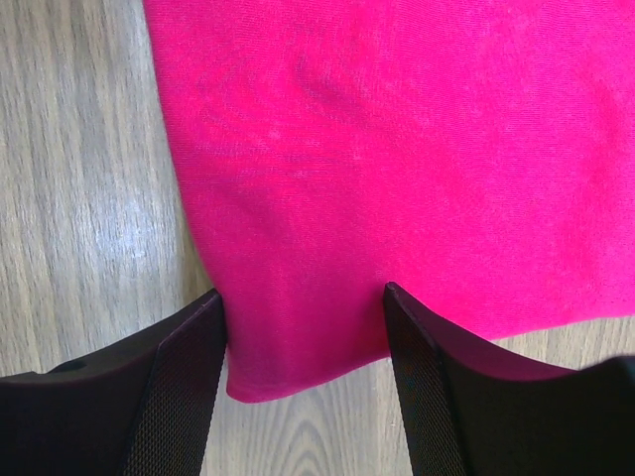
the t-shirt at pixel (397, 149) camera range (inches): 6
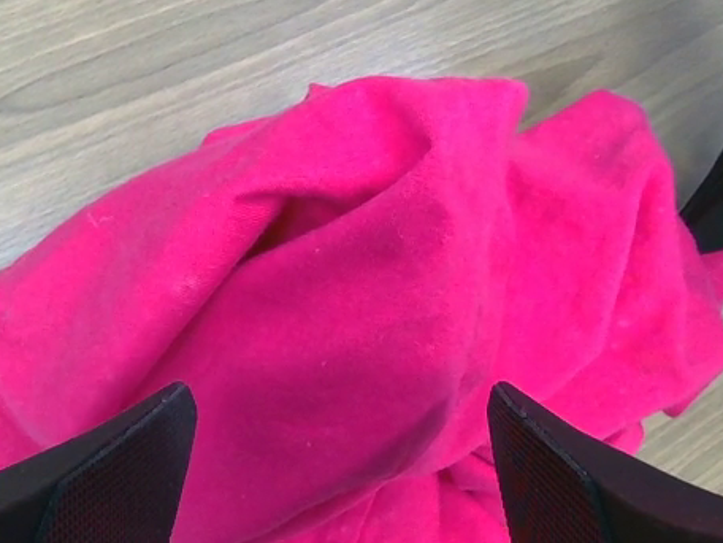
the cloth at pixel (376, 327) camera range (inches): 6
